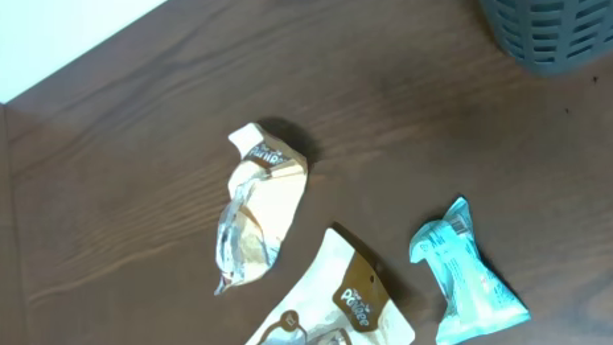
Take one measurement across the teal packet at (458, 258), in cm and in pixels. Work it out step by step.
True size ≈ 11.2 cm
Endpoints: (445, 216), (484, 334)
Apparent size = √((484 − 445)² + (334 − 216)²) = 124 px
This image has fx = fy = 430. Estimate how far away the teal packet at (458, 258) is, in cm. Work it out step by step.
Depth = focal length × true size / apparent size = 430 × 11.2 / 124 = 38.8 cm
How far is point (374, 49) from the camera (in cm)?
48.7
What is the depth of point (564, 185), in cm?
40.1
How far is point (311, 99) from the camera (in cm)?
50.7
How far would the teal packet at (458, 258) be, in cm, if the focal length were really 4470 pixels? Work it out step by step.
Depth = focal length × true size / apparent size = 4470 × 11.2 / 124 = 403.7 cm
